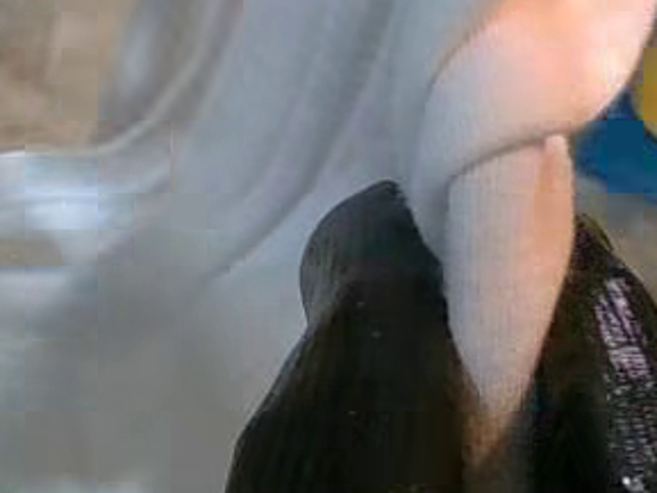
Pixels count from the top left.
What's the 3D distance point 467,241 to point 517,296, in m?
0.005 meters or so.
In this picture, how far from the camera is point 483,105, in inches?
Estimated at 2.5 inches.
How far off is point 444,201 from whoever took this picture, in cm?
Depth: 6.7 centimeters.
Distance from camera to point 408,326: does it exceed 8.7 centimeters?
nope
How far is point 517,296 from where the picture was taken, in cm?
Depth: 6.4 centimeters.
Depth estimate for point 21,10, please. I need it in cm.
It's 103.4 centimeters away.
